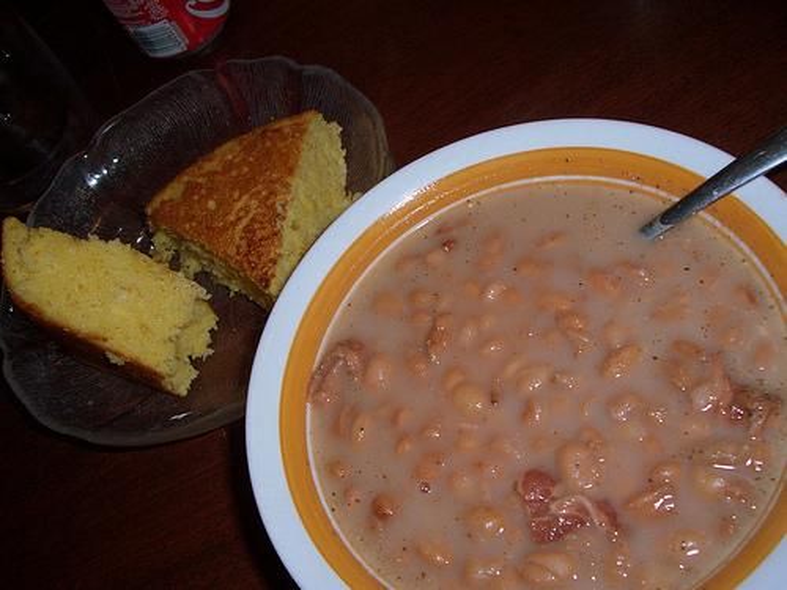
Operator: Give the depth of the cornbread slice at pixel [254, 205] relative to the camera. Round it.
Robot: 55 centimetres
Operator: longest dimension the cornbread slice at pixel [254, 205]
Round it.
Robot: 9 centimetres
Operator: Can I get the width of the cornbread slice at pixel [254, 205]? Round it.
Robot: 6 centimetres
